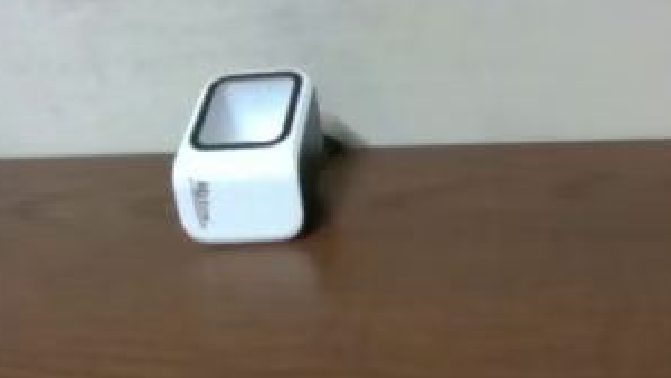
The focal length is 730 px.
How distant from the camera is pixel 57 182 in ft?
2.199

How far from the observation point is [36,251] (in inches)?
21.85

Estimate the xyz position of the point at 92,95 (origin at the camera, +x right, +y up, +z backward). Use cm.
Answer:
(-21.0, 8.1, -68.7)

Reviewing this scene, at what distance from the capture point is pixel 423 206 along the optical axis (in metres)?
0.519

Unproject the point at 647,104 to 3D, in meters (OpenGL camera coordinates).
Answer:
(0.247, 0.068, -0.552)

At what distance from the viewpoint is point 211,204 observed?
1.646 feet

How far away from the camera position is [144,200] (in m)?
0.608

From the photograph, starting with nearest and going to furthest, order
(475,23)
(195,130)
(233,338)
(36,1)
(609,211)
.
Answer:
(233,338), (609,211), (195,130), (475,23), (36,1)

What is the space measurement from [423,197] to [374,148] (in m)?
0.106

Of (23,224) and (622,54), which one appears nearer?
(622,54)

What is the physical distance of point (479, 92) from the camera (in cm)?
58.8

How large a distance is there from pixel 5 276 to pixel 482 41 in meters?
0.383

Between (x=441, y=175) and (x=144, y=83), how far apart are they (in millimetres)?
279

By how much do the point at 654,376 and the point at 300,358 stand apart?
18.2cm

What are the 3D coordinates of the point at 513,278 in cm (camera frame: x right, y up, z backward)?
(10.6, -5.3, -42.1)

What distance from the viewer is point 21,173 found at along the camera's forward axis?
70.0 centimetres

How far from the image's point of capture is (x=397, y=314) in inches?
16.10

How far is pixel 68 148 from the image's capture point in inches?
28.42

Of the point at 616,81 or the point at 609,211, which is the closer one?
the point at 609,211

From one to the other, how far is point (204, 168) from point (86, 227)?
136 mm

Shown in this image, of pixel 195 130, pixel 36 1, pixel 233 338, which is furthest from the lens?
pixel 36 1

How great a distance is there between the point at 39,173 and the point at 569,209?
0.471 meters
